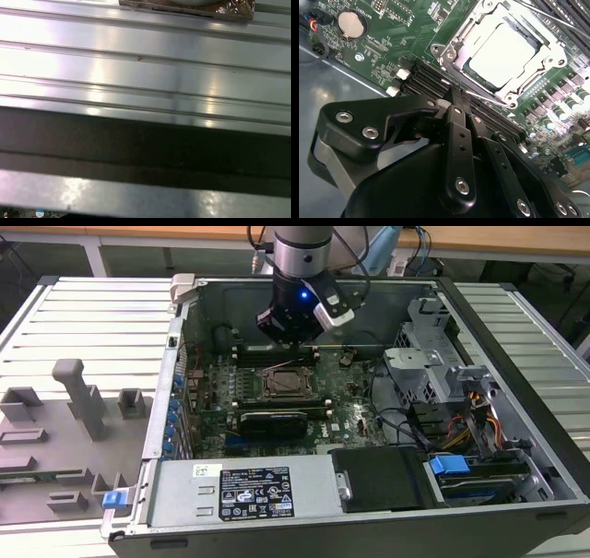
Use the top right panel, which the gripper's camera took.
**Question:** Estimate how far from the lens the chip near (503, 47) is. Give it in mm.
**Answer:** 144 millimetres

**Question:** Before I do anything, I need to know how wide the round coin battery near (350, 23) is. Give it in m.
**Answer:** 0.023 metres

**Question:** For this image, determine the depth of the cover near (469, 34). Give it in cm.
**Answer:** 14.1 centimetres

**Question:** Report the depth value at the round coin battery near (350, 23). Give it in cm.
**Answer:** 14.1 centimetres

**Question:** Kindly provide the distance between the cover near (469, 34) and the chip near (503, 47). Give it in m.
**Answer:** 0.029 metres

